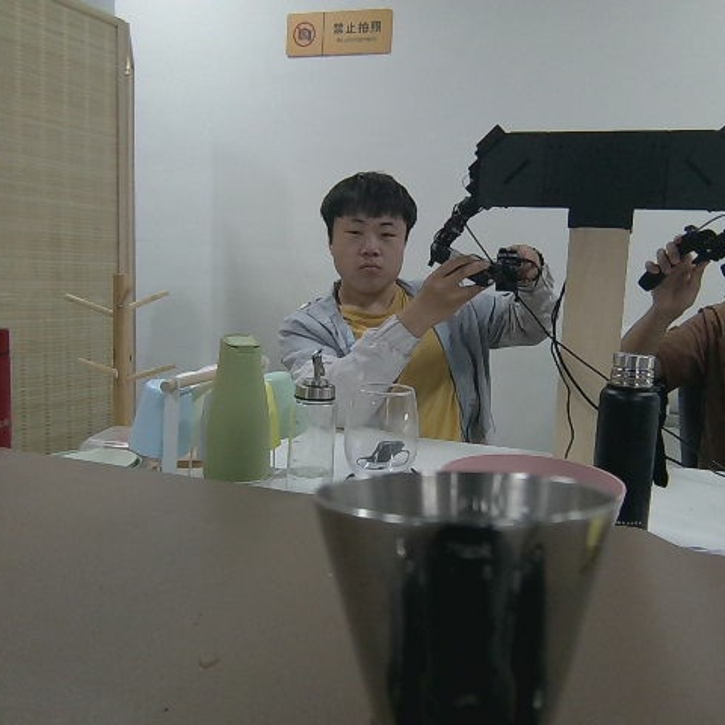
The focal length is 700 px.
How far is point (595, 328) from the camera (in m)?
1.129
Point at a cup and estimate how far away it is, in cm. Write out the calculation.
Pixel: (381, 438)
Endpoints: (345, 430), (417, 430)
Apparent size = 417 − 345 = 72 px
Real size ≈ 7.2 cm
Distance from the camera = focal length × real size / apparent size = 700 × 7.2 / 72 = 70.0 cm
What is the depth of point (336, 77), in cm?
252.6
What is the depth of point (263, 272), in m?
2.673
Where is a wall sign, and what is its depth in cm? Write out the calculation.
Pixel: (348, 30)
Endpoints: (286, 34), (392, 31)
Apparent size = √((392 − 286)² + (34 − 31)²) = 106 px
Real size ≈ 39.5 cm
Distance from the camera = focal length × real size / apparent size = 700 × 39.5 / 106 = 260.8 cm
